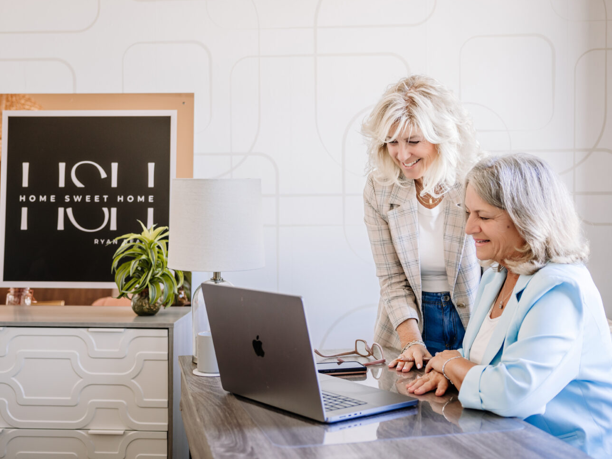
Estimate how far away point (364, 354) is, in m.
1.73
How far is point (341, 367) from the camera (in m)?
1.59
